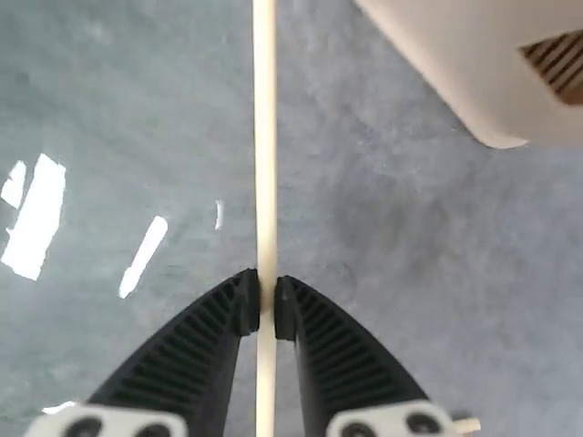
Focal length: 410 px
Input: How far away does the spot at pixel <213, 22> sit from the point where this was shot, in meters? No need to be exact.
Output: 0.16 m
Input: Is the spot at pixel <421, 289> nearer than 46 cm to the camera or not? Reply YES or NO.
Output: YES
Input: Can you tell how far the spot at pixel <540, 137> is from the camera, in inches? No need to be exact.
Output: 6 in
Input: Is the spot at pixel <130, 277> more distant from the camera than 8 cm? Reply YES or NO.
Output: YES
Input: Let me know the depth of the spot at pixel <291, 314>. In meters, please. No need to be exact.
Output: 0.12 m
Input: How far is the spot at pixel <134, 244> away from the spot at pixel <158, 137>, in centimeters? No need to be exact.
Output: 5 cm
